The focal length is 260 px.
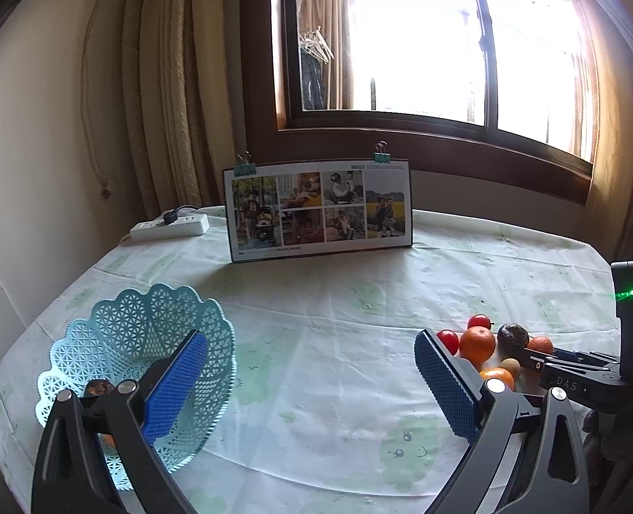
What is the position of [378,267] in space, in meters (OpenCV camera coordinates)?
(0.089, 0.015, 0.366)

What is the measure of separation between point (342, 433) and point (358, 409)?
1.01 inches

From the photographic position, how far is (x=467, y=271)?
0.345 metres

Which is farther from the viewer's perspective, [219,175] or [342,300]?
[219,175]

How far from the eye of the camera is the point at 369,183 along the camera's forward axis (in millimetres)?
385

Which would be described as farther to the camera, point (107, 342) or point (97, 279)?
point (97, 279)

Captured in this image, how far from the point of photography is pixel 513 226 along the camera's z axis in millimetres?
435

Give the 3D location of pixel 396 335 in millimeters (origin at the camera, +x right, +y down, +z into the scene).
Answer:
(84, 82, 253)

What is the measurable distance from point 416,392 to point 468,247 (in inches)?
12.24

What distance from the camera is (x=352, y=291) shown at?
0.322 meters

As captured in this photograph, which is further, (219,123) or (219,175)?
(219,175)

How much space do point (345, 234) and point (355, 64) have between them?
0.792 metres

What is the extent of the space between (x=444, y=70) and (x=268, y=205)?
2.832 ft

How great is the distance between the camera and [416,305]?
11.50 inches

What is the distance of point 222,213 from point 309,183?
0.870 ft

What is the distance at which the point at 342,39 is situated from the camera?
0.726 meters

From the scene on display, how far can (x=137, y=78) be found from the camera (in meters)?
0.536

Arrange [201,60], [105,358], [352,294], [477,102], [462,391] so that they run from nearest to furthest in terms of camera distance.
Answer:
[462,391] < [105,358] < [352,294] < [201,60] < [477,102]

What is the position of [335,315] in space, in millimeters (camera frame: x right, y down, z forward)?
(22, 65, 284)

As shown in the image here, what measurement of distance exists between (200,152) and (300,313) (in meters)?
0.659

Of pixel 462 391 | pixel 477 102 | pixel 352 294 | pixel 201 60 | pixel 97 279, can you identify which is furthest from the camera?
pixel 477 102

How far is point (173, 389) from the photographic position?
7.3 cm

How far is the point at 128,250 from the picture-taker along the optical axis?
43.6 centimetres
